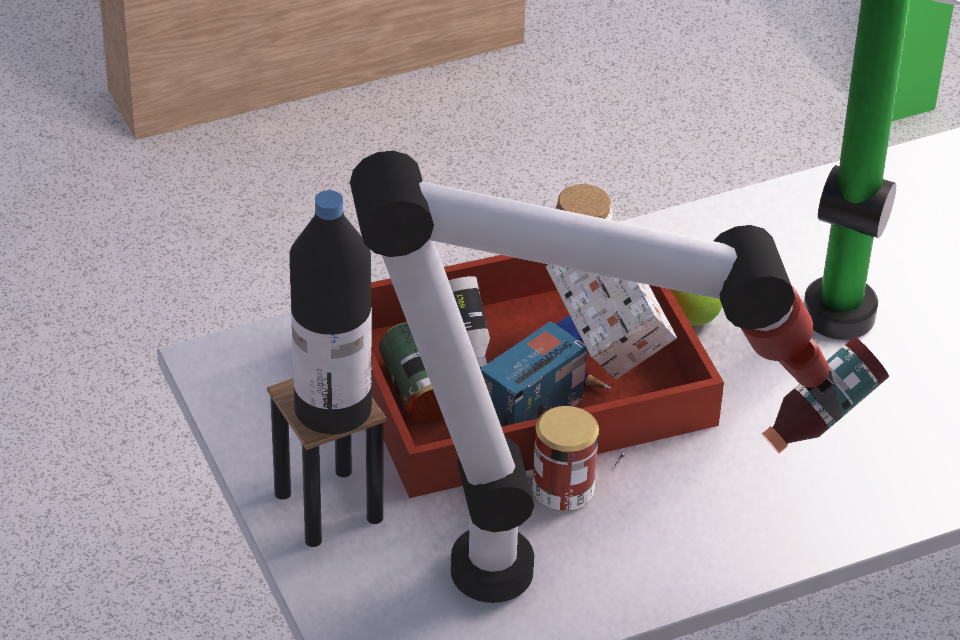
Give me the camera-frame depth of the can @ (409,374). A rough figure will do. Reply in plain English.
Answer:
The camera is 11 feet from the can @ (409,374).
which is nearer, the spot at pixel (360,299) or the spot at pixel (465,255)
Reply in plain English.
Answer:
The nearer one is the spot at pixel (360,299).
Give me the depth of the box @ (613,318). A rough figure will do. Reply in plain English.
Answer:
10 feet, roughly.
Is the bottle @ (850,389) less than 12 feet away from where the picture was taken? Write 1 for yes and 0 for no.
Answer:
1
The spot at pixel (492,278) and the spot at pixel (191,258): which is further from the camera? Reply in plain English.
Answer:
The spot at pixel (191,258) is the farther one.
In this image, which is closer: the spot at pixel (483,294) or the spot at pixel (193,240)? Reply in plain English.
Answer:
The spot at pixel (483,294), by the look of it.
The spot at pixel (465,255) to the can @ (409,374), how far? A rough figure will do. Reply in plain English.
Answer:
About 5 feet.
